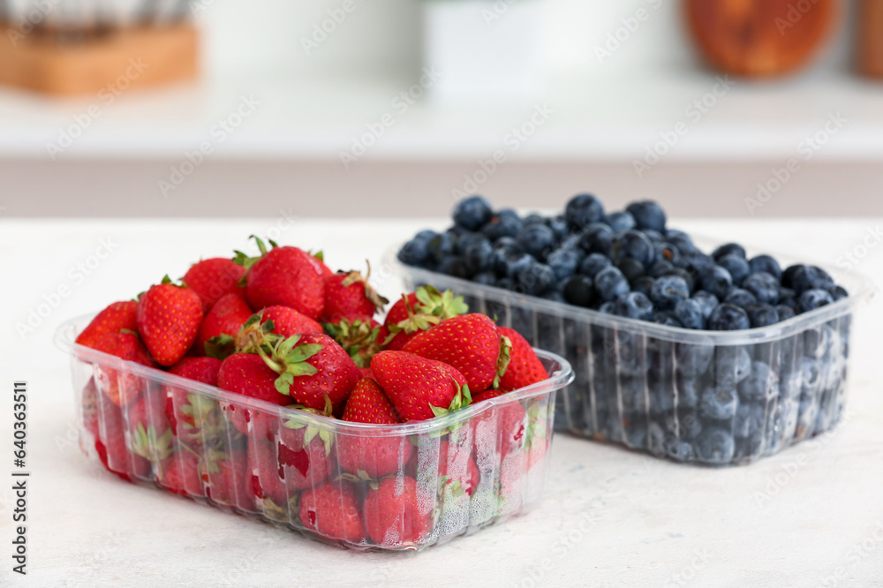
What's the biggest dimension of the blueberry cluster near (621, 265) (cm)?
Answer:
approximately 18.5 centimeters
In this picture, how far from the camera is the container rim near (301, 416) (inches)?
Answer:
approximately 22.4 inches
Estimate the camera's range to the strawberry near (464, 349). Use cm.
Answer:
approximately 58.3 centimeters
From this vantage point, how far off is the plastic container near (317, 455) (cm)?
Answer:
approximately 56.9 centimeters
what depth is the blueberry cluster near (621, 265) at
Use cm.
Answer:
approximately 68.7 centimeters
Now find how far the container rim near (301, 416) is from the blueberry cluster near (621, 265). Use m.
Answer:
approximately 0.179 meters
